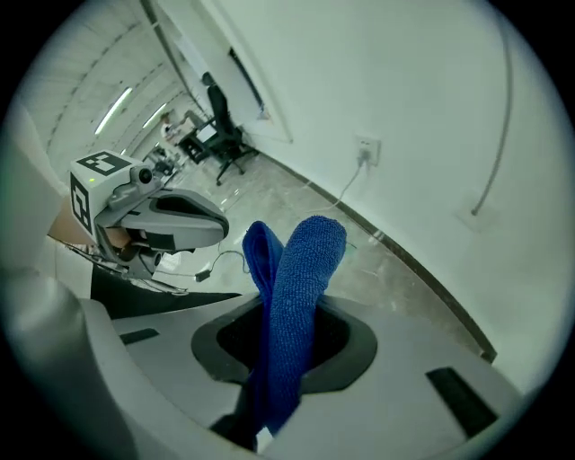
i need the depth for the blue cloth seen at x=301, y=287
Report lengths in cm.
7.5
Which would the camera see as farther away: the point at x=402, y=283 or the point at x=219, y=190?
point at x=219, y=190
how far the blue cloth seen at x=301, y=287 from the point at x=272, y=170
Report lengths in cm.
135.0
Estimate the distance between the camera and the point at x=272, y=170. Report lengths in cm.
127.3
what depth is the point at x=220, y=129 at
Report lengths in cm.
123.5
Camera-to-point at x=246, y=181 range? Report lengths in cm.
138.0
